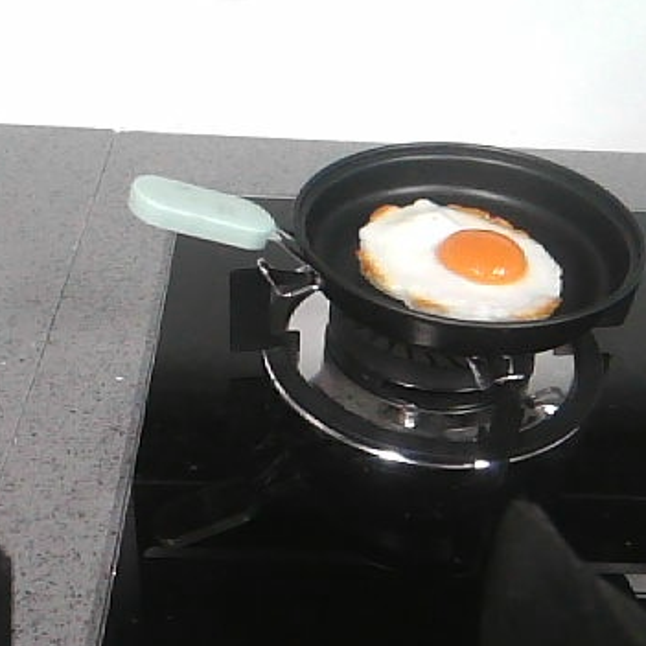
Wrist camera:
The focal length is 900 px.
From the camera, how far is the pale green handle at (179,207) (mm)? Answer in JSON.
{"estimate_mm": 379}
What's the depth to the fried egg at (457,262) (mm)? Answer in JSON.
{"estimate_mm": 421}
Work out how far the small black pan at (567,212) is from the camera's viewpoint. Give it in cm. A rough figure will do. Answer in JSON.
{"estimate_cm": 46}
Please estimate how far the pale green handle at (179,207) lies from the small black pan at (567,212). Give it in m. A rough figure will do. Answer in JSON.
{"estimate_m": 0.21}
